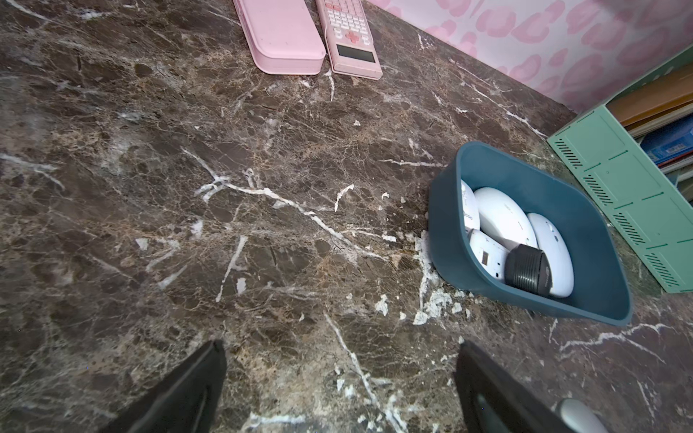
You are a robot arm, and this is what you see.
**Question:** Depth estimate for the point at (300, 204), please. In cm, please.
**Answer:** 25.2

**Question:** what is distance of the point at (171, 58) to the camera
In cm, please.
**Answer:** 26.6

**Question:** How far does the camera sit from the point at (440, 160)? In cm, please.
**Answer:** 35.2

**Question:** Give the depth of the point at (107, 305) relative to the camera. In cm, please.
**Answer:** 17.4

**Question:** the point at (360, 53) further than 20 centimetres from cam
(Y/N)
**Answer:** Y.

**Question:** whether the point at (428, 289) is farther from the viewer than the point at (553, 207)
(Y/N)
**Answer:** N.

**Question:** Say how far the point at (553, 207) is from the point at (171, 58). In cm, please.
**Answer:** 52.4

